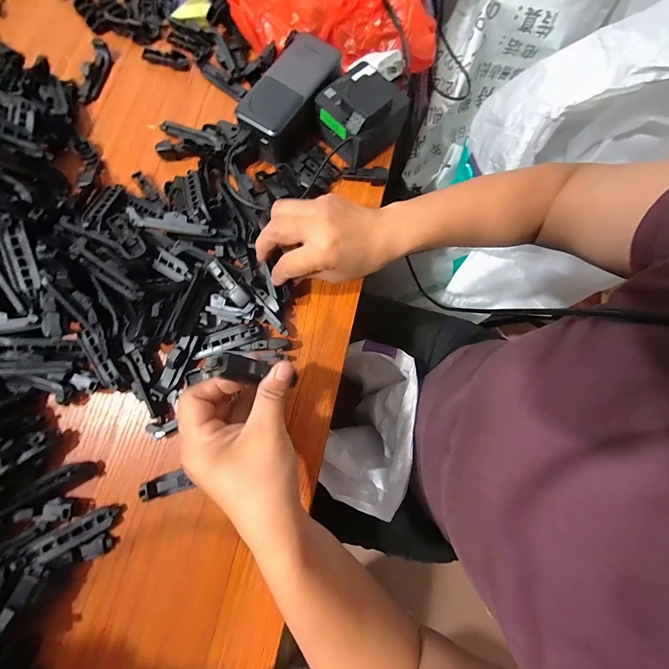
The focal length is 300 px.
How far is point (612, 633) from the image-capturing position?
5.48 inches

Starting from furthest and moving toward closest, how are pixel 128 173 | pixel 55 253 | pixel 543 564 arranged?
pixel 128 173
pixel 55 253
pixel 543 564

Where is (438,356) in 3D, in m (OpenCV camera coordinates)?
(0.163, 0.035, 0.461)

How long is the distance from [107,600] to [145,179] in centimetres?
39.8

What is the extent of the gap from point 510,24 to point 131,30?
51.0 centimetres

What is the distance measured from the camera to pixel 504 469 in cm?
20.1

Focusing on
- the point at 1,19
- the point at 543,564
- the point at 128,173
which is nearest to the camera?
the point at 543,564

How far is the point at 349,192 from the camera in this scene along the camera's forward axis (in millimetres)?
339

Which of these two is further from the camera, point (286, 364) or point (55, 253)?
point (55, 253)

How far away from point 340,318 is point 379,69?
0.272 metres

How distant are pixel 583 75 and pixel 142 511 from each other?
59.9 centimetres

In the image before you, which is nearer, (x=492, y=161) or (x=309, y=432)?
(x=309, y=432)

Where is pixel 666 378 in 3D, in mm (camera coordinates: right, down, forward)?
(174, 23, 155)

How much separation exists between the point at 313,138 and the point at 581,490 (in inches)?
15.31

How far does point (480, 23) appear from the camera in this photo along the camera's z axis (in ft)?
1.351

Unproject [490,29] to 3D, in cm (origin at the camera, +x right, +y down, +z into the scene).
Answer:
(23.5, -45.7, 44.2)

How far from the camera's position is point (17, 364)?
25.5 cm

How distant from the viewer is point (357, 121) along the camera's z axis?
0.290 m

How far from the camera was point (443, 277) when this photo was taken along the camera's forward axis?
2.279 feet

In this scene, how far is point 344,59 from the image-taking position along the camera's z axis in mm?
348

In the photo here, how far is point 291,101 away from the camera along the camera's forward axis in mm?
294

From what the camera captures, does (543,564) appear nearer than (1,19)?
Yes

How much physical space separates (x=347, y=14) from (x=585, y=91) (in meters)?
0.262
